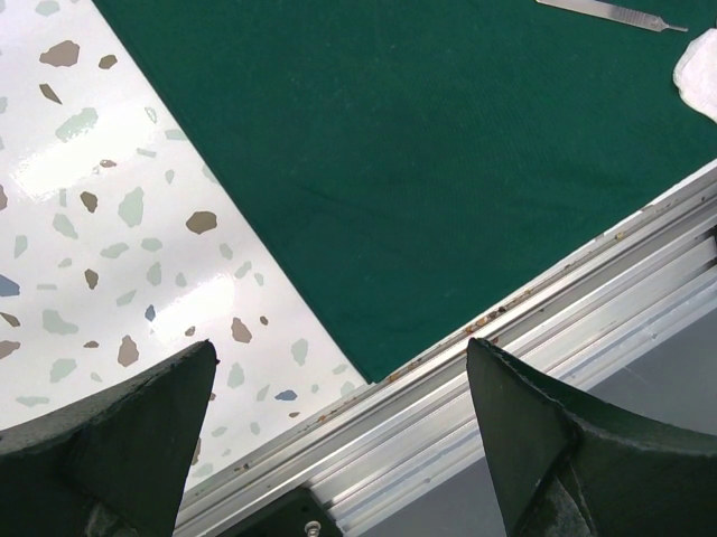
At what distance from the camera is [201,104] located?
258 mm

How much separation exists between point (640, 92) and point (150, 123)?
34.0cm

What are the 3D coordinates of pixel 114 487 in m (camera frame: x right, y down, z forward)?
(-0.050, 0.043, 0.085)

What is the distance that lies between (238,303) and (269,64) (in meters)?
0.154

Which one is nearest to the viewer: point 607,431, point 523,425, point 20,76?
point 607,431

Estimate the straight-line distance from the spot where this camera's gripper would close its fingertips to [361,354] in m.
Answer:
0.187

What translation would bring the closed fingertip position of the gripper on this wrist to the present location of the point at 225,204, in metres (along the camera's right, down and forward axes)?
(-0.081, -0.068, 0.129)

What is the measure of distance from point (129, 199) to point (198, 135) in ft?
0.189

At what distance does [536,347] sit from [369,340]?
14.7 centimetres

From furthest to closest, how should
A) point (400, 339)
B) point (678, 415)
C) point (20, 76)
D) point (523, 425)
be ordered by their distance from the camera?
point (678, 415) → point (400, 339) → point (20, 76) → point (523, 425)

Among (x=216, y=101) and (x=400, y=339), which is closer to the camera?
(x=216, y=101)

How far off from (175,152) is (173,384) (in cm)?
19.2

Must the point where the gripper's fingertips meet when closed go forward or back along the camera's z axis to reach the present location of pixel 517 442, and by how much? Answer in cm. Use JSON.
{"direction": "back", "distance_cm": 4.6}

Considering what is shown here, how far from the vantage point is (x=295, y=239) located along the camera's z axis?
0.294 meters

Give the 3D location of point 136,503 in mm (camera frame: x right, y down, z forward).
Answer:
(-50, 50, 94)

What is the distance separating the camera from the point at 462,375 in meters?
0.360

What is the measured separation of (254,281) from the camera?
0.296 metres

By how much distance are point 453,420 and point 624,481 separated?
12.75 inches

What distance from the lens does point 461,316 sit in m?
0.340

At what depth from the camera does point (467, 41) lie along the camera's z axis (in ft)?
0.926

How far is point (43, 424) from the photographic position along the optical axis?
8.1 cm

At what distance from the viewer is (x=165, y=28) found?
242 mm

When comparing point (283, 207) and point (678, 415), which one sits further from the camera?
point (678, 415)

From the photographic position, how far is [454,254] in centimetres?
32.4

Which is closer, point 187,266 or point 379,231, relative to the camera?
point 187,266

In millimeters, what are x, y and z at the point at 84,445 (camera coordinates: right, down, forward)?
(-50, 31, 76)

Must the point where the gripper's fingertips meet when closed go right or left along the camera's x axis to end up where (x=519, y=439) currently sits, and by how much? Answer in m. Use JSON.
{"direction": "right", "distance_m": 0.044}
